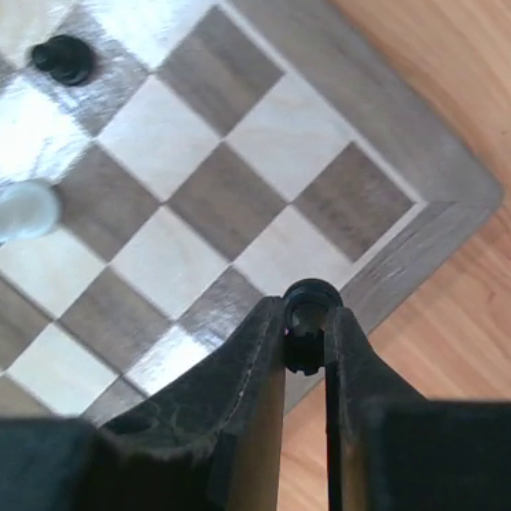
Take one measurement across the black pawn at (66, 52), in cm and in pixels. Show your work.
Real span ≈ 1.4 cm
Edge pixels: (51, 76), (75, 39)
Span in the image = √((75 − 51)² + (76 − 39)²) = 44 px
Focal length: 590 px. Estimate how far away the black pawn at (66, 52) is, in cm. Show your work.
Distance from the camera = focal length × real span ÷ span in the image = 590 × 1.4 ÷ 44 = 18.8 cm
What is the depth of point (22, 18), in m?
0.184
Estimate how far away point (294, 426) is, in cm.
24.9
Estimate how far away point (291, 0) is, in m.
0.186
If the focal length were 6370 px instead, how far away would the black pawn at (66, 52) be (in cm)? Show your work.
Distance from the camera = focal length × real span ÷ span in the image = 6370 × 1.4 ÷ 44 = 202.7 cm
